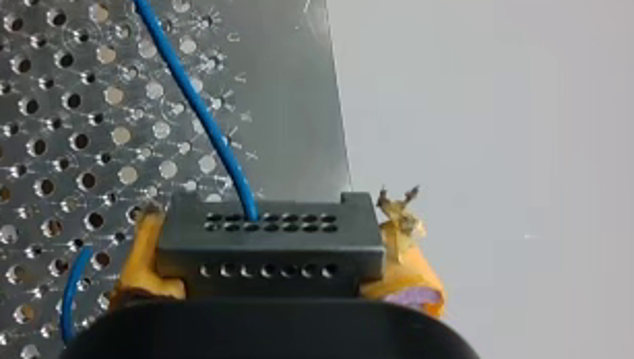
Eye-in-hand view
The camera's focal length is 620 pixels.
The 3D distance between point (36, 159) and point (42, 306) comes to 0.074 meters.
Behind point (42, 306), at a greater camera distance, sits point (416, 108), by 0.046 meters.
Measured from the camera, point (36, 159) is 0.303 meters away.
As far as I can tell, point (110, 248) is 0.311 meters from the camera.
Relative to the camera, point (445, 174) sits at a depth of 0.354 meters.
